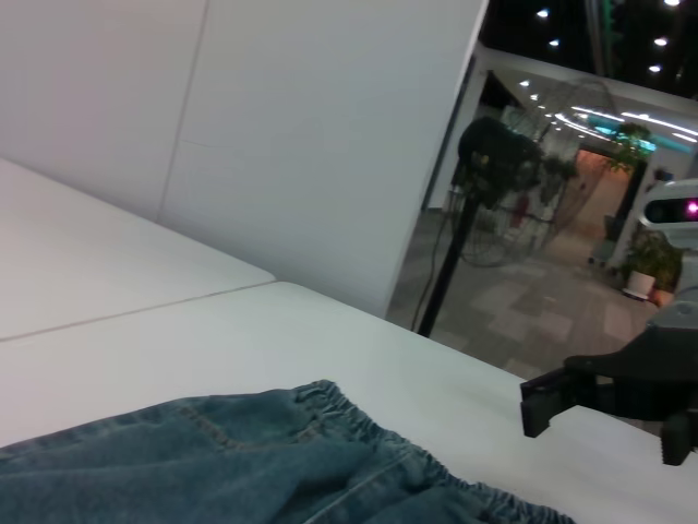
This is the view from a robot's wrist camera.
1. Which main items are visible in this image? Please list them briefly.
Denim garment, white table, white panel, dark gripper, fan, potted plants, ceiling lights.
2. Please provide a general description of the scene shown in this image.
A blue denim garment with a gathered elastic edge lies on a white tabletop beside a plain white panel. A dark gripper and part of a white device are visible at the right. Beyond the table is an indoor space with a large fan on a dark stand, potted plants and bright ceiling lights.
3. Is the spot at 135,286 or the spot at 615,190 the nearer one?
The spot at 135,286.
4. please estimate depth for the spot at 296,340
Approximately 682 mm.
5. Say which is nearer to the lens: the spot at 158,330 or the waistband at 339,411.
The waistband at 339,411.
